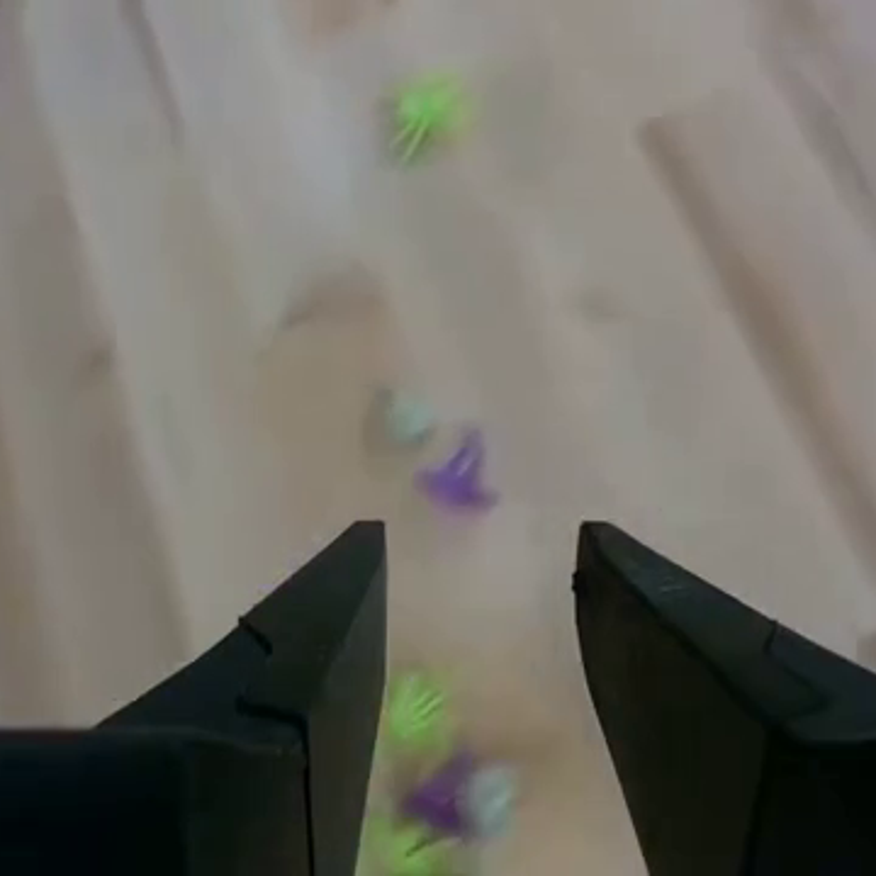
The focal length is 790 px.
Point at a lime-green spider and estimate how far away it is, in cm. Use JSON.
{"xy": [431, 98], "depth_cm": 25.1}
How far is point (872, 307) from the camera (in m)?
0.209
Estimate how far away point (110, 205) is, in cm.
26.8
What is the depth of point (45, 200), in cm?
27.5
